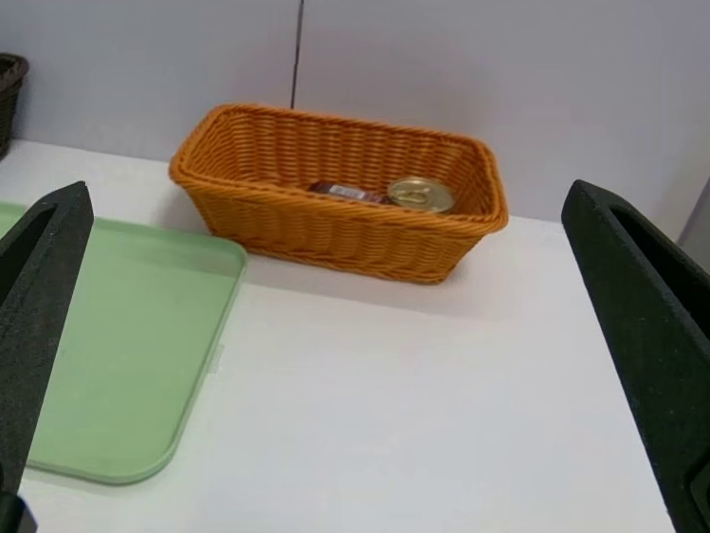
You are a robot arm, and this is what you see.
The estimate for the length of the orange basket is twenty-eight centimetres.
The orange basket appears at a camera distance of sixty-eight centimetres.
